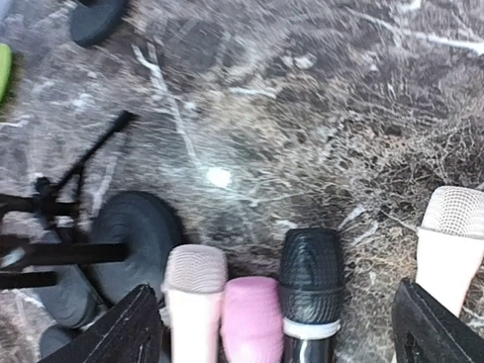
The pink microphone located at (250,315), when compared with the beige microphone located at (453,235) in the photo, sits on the left.
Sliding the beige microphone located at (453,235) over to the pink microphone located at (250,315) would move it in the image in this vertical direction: down.
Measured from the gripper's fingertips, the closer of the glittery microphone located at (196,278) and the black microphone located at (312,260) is the black microphone.
